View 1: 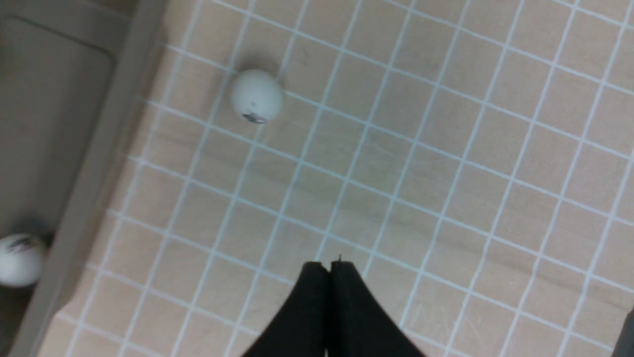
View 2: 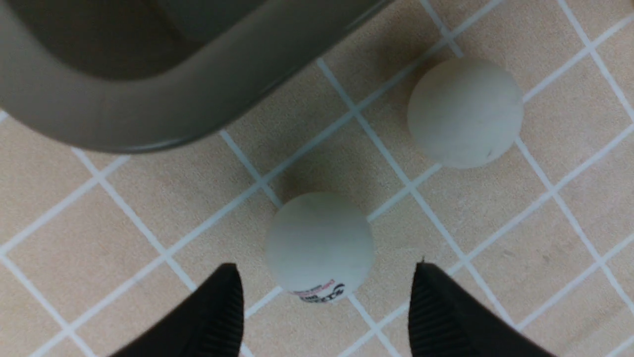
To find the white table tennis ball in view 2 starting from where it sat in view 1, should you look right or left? right
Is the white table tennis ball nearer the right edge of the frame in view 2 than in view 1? yes
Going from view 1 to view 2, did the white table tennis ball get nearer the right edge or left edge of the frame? right edge
